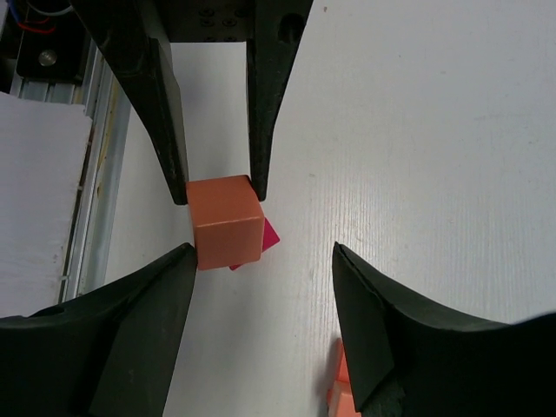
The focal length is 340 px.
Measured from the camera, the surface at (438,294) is 0.341 metres away.
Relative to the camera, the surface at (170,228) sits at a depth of 0.352 metres.
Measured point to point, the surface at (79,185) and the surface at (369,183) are 0.308 metres apart.
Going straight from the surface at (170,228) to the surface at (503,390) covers 0.339 metres.
